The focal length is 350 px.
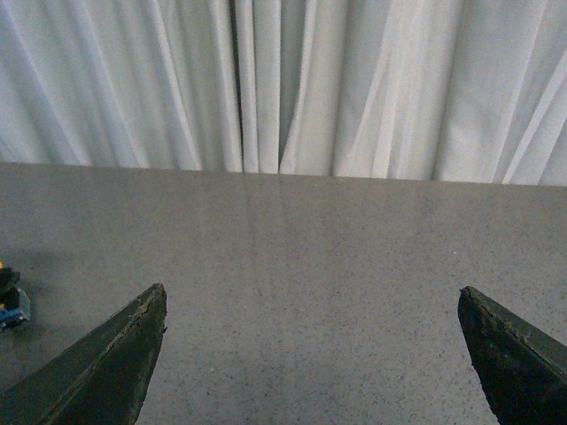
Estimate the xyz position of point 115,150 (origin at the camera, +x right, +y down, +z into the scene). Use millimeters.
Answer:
(-361, -141, 753)

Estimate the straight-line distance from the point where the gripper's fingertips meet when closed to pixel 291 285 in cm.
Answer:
33.1

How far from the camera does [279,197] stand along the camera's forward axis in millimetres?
618

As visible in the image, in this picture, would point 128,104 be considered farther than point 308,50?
Yes

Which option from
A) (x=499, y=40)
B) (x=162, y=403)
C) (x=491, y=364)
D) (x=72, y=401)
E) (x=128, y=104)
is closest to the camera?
(x=72, y=401)

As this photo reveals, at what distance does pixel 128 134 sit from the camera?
71.4cm

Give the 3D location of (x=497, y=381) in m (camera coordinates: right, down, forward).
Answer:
(0.051, 0.039, 0.083)

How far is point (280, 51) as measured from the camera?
544 millimetres

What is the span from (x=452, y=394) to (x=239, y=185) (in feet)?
1.57

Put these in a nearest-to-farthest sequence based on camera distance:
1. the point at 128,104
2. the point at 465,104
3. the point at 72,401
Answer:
the point at 72,401, the point at 465,104, the point at 128,104

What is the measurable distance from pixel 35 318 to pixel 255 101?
44.1 cm

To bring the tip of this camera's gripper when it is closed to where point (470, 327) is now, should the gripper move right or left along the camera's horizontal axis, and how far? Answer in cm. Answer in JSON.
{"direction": "right", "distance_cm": 4.2}

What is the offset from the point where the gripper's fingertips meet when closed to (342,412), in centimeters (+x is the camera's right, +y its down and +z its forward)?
(4.1, 14.1, 19.3)

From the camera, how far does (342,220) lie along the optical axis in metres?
0.55

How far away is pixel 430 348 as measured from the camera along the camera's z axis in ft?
1.13

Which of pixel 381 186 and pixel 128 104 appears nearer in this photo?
pixel 381 186

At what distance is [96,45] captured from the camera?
61.7 centimetres

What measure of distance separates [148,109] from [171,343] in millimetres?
513

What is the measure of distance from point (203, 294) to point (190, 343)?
0.07 meters

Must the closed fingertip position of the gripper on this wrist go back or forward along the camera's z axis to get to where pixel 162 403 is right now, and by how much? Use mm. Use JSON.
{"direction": "forward", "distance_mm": 203}

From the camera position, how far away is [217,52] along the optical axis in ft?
1.90

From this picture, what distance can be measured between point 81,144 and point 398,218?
677 millimetres

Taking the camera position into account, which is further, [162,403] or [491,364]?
[162,403]

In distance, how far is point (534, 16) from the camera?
452mm

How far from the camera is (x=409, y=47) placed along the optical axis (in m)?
0.53

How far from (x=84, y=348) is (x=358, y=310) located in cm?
34.9

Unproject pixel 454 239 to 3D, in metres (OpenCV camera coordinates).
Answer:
(0.240, 0.032, 0.494)
